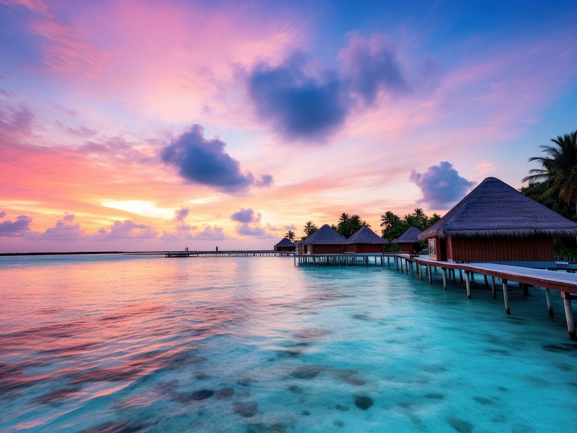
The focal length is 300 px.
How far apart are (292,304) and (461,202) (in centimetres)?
1126

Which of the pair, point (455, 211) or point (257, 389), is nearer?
point (257, 389)

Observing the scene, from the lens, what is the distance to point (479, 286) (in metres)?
16.5

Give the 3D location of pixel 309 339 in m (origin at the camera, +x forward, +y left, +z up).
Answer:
(7.70, -0.54, -3.17)

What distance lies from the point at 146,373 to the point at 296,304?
7395 mm

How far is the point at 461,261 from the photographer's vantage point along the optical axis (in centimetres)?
1394

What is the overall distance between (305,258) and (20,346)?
34598 millimetres

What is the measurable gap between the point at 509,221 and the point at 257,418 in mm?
14235

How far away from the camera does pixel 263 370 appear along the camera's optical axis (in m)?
5.80

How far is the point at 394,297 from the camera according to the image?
1382 centimetres

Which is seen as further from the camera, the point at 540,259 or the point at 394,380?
the point at 540,259

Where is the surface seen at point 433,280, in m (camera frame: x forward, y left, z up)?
(19.48, -9.50, -4.24)

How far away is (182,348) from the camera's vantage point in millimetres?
7202

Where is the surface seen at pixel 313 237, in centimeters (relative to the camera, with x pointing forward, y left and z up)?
(3442, -288, -245)

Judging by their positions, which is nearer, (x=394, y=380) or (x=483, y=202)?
(x=394, y=380)

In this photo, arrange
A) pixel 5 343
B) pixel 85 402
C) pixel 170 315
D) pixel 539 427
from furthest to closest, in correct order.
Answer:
pixel 170 315
pixel 5 343
pixel 85 402
pixel 539 427

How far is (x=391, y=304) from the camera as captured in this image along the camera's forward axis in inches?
479

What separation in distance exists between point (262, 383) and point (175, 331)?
461 centimetres

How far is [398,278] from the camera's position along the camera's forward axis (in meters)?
21.9

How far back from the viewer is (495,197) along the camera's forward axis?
14783 mm

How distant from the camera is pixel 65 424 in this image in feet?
13.5

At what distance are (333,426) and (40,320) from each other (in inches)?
465

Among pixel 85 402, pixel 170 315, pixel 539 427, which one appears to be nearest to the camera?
pixel 539 427
